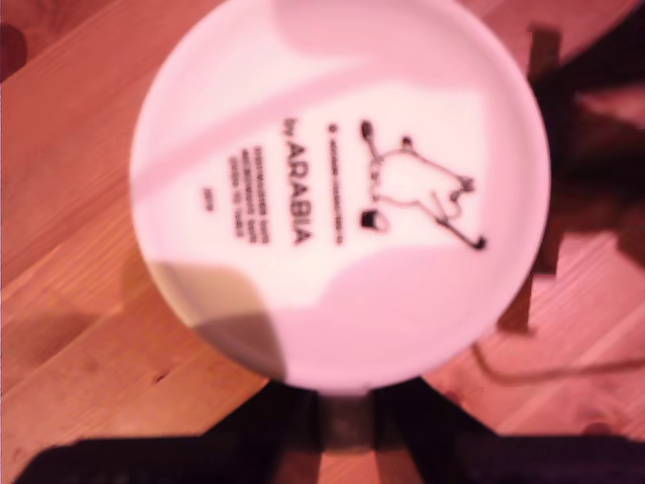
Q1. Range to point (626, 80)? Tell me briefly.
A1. I'd estimate 0.199 metres.

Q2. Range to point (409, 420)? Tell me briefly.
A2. I'd estimate 0.084 metres.

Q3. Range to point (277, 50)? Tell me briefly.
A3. I'd estimate 0.081 metres.

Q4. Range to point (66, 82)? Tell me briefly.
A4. I'd estimate 0.261 metres.

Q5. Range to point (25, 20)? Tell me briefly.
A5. I'd estimate 0.262 metres.

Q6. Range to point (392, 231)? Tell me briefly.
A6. I'd estimate 0.081 metres.

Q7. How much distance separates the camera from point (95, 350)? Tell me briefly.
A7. Its depth is about 0.255 metres.

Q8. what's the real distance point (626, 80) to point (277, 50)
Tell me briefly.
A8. Best guess: 0.186 metres.

